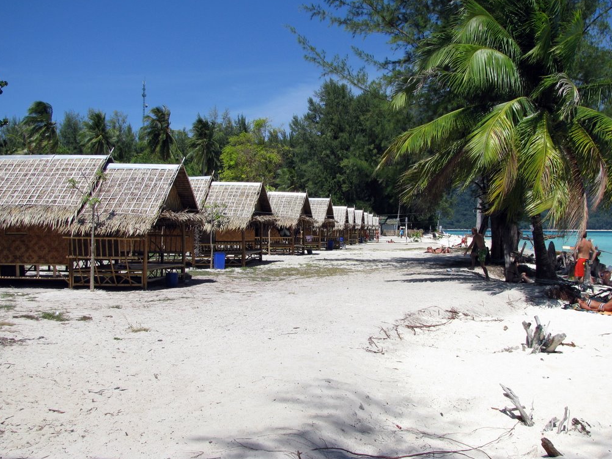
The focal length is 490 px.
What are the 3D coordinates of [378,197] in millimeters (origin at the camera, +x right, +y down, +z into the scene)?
(9177, -4013, 62236)

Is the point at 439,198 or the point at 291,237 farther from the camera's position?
the point at 291,237

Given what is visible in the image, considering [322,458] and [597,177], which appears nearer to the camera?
[322,458]

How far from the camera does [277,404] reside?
15.7 feet

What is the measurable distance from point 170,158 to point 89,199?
31.6m

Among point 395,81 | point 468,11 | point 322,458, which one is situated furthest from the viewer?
point 395,81

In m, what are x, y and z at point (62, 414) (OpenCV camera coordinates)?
(-2.17, 1.64, 4.41)

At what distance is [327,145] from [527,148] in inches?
1950

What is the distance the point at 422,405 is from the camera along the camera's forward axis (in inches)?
212

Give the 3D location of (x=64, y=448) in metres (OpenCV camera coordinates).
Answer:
(-1.86, 1.69, 3.81)

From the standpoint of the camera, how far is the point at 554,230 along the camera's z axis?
1120cm

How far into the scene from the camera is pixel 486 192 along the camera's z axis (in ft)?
53.9

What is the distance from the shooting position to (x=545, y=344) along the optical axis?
7.72 m

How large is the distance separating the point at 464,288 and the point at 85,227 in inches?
380

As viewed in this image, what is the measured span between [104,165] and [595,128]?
12203mm

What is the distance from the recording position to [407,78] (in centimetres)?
1473

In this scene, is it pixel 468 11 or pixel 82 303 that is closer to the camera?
pixel 82 303

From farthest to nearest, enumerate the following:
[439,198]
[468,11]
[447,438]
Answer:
[439,198]
[468,11]
[447,438]

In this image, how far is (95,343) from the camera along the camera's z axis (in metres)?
6.77

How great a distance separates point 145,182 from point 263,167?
3404cm

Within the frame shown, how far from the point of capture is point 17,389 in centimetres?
485

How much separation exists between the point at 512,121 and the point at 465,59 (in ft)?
6.01

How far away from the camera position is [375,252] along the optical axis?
31868 mm
